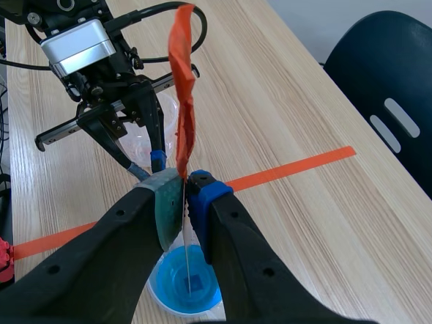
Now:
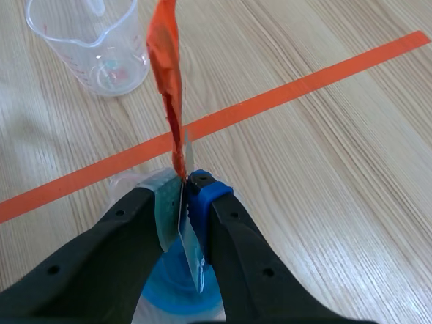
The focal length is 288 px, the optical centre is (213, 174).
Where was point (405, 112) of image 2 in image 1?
[336, 199]
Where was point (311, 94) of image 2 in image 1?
[278, 180]
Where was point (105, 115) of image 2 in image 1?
hidden
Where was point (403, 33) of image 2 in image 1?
[339, 146]
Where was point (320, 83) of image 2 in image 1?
[284, 173]
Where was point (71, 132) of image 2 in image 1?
[115, 187]
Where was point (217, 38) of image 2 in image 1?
[219, 134]
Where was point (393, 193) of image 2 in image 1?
[323, 251]
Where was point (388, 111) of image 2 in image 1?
[325, 197]
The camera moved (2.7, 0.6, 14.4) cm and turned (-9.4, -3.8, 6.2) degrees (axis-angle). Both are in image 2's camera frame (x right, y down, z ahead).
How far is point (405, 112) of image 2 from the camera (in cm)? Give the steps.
Same point in image 1: (336, 199)
Lens distortion: small
Corrected for the turn = (336, 199) rotated by (9.4, 3.8, -6.2) degrees = (359, 137)
Disparity in x = 359 − 405 = -46 px
Pixels from centre = 359 − 213 = 146 px
Depth = (focal length × move right − pixels from centre × move ahead) ÷ disparity = (288 × 2.7 − 146 × 14.4) ÷ (-46) = (777.6 − 2102.4) ÷ (-46) = -1324.8 ÷ (-46) = 28.8 cm
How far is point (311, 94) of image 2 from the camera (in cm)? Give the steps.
Same point in image 1: (278, 180)
Lens distortion: small
Corrected for the turn = (278, 180) rotated by (9.4, 3.8, -6.2) degrees = (297, 124)
Disparity in y = 124 − 94 = 30 px
Pixels from centre = 124 − 174 = -50 px
Depth = (focal length × move down − pixels from centre × move ahead) ÷ disparity = (288 × 0.6 − (-50) × 14.4) ÷ 30 = (172.8 − (-720)) ÷ 30 = 892.8 ÷ 30 = 29.8 cm
